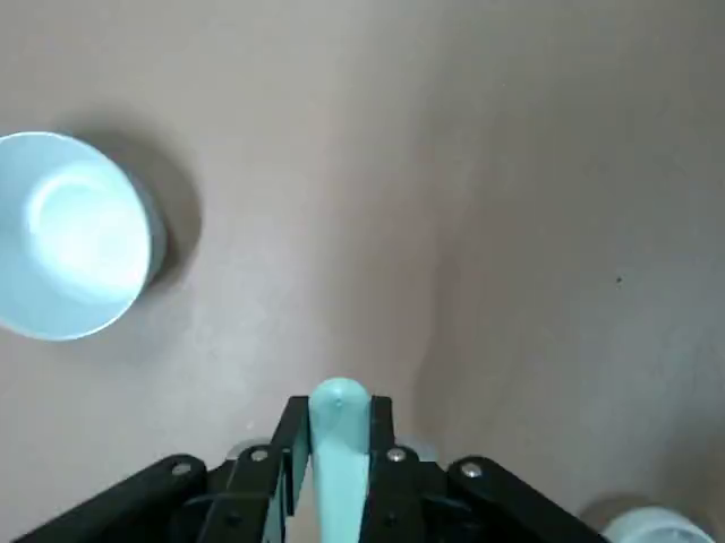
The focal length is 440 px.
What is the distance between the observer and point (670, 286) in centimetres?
29.4

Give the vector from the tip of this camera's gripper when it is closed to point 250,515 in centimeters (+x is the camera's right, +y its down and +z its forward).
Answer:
(-1.3, -0.7, -7.6)

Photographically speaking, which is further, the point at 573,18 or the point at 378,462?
the point at 573,18

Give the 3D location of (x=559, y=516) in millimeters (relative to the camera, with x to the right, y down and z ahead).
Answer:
(38, 47, 86)

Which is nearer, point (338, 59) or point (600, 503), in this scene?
point (338, 59)

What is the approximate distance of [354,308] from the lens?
0.300 metres

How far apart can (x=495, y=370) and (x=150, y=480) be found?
250mm

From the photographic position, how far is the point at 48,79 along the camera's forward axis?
0.281 metres

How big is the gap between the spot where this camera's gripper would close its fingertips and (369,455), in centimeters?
4.3

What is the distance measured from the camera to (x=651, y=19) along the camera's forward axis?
268 millimetres

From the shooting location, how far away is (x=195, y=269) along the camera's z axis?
299 millimetres

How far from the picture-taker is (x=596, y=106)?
27.7cm

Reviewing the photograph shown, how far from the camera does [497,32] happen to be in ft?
0.890

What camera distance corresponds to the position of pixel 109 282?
0.979 ft

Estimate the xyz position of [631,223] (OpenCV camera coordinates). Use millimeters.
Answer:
(176, -36, 288)

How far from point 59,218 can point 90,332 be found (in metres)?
0.086

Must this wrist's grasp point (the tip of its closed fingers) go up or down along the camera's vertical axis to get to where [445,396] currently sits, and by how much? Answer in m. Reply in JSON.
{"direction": "down", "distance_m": 0.033}

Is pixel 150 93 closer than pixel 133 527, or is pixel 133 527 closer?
pixel 133 527

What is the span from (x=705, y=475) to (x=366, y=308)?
273mm

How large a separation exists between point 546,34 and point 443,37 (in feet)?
0.210

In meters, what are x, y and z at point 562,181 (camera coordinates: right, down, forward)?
(0.129, -0.063, 0.285)

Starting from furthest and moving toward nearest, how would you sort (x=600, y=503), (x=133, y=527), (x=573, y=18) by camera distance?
(x=600, y=503)
(x=573, y=18)
(x=133, y=527)

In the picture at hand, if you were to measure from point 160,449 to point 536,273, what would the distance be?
29.6cm

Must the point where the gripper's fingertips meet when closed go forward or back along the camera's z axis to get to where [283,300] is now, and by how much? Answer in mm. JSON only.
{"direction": "forward", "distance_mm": 145}

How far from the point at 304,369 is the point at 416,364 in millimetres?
78

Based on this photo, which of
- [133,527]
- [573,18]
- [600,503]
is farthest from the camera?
[600,503]

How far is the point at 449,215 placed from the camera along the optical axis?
28.9cm
